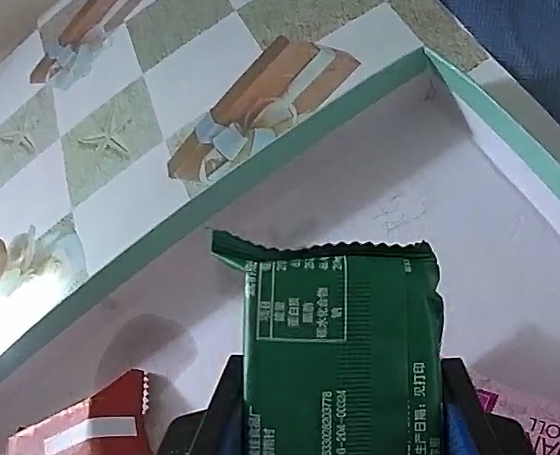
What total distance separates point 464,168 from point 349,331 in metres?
0.125

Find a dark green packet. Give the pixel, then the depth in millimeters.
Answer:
(343, 400), 96 millimeters

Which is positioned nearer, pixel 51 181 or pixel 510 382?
pixel 510 382

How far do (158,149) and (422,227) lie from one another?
0.143 metres

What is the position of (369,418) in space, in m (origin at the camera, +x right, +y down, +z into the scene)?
(0.016, 0.036, 0.094)

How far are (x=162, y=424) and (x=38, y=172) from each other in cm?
18.2

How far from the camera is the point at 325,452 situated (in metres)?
0.092

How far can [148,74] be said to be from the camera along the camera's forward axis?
0.985ft

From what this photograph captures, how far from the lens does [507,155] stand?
19.0 cm

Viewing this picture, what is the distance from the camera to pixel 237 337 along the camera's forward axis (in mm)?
212

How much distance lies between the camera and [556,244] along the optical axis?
0.582 feet

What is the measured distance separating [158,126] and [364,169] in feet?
0.394

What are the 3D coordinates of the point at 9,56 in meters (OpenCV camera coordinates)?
(-0.221, -0.136, 0.375)

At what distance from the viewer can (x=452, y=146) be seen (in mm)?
208

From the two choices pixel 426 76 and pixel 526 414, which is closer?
pixel 526 414

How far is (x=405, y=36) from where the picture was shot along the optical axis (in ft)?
0.785

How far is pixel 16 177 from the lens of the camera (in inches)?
12.46

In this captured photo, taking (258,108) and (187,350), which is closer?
(187,350)
